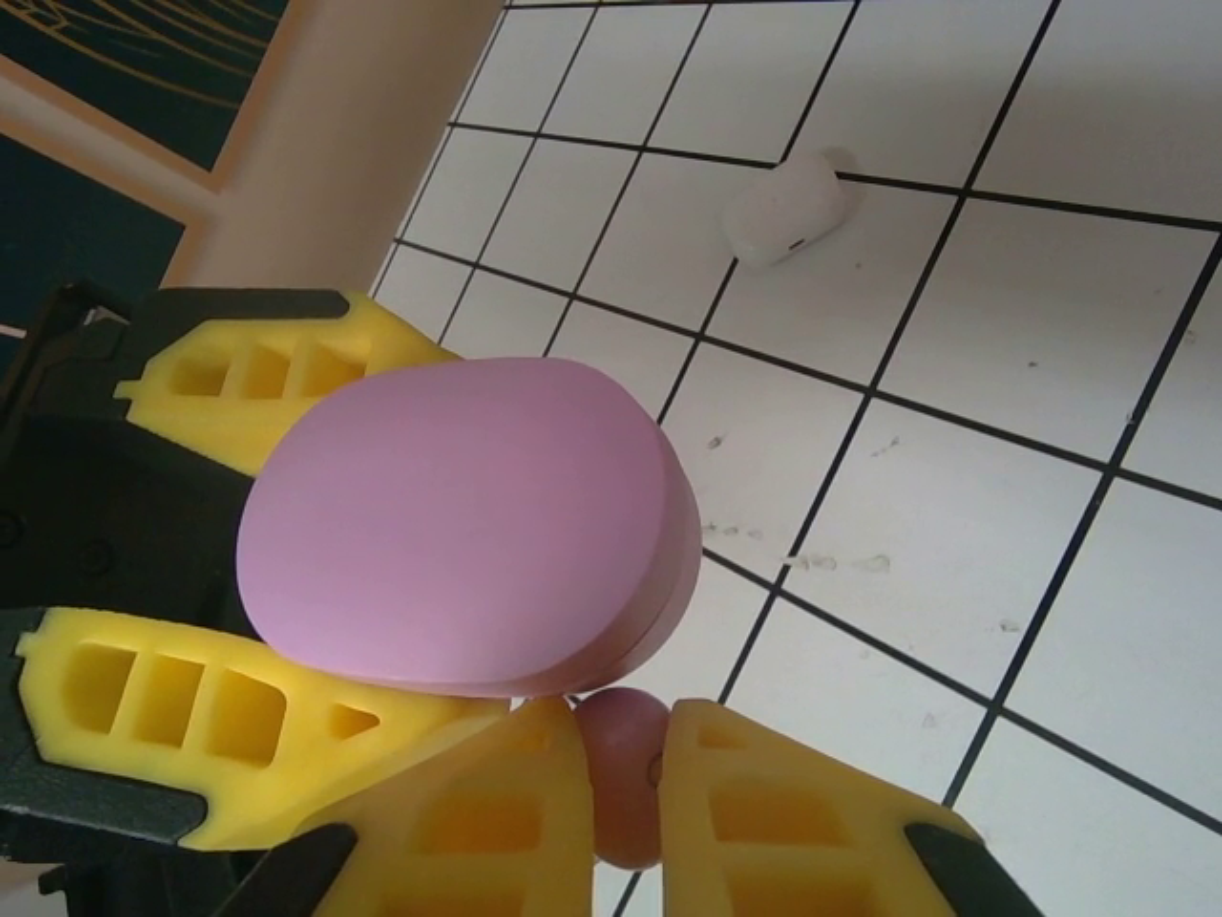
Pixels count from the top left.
[INFO] the white earbud @ 787,205 camera distance: 370 mm
[INFO] longest extent of the white earbud @ 787,205: 59 mm
[INFO] line length the pink earbud @ 621,774 to the tiled table @ 1070,346: 296 mm
